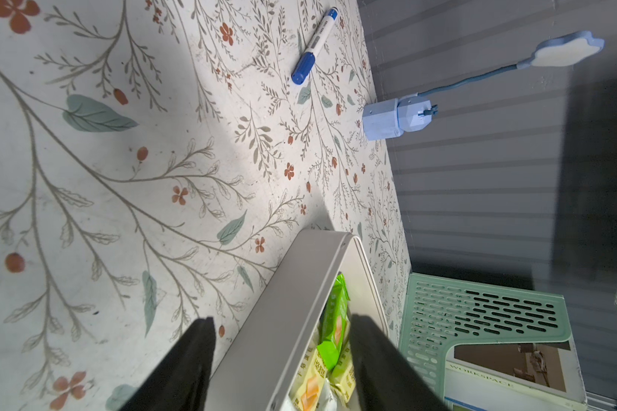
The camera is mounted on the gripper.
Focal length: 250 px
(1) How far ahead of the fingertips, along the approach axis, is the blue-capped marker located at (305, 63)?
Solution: roughly 234 mm
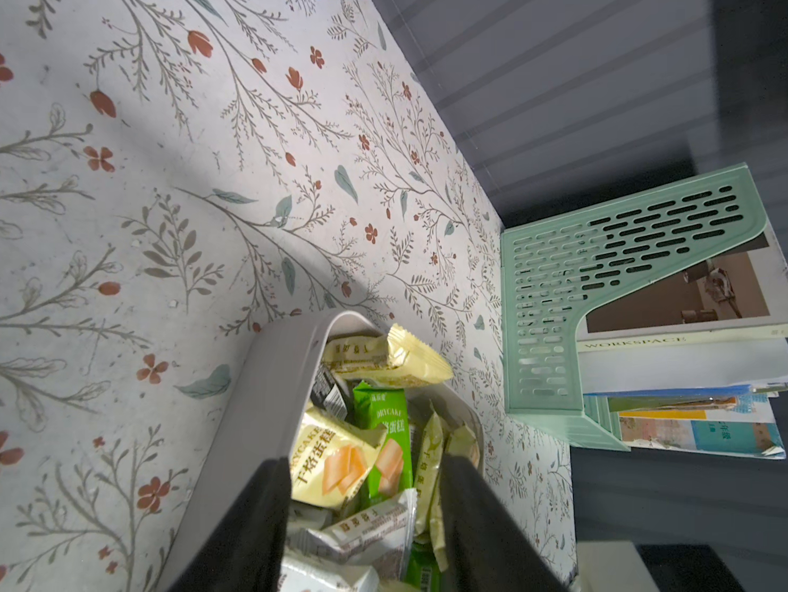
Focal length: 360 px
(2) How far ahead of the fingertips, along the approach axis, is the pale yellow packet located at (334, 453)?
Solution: roughly 67 mm
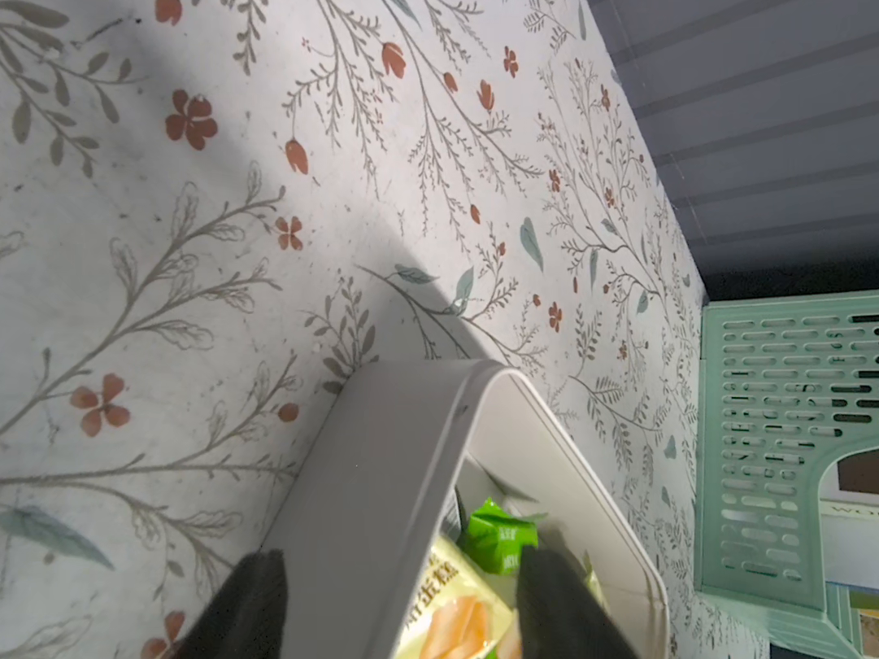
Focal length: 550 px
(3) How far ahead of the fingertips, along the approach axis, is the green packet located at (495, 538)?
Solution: roughly 88 mm
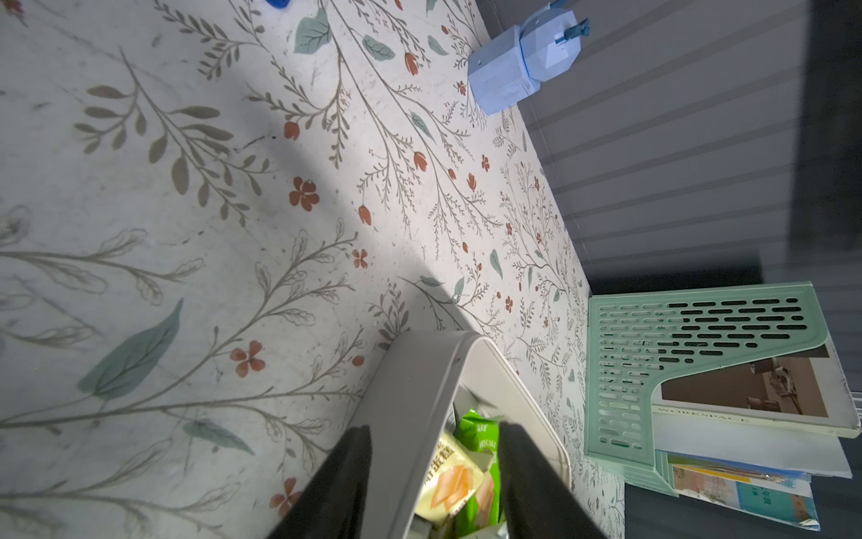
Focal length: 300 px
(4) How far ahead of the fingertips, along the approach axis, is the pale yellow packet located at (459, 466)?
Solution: roughly 48 mm
